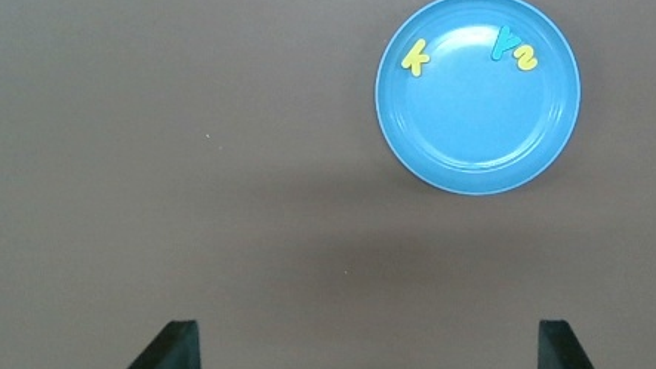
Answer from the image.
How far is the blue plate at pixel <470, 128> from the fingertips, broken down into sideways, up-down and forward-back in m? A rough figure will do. 0.07 metres right, 0.01 metres up, 0.41 metres forward
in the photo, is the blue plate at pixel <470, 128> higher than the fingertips yes
